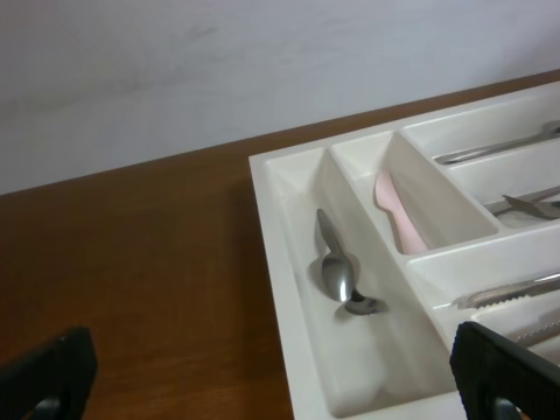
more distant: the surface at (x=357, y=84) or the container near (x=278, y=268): The surface at (x=357, y=84)
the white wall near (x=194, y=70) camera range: 558 millimeters
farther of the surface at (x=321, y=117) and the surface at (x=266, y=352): The surface at (x=321, y=117)
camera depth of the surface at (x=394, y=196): 404 millimeters
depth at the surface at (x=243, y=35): 540 millimeters
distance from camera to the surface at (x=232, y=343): 298 millimeters
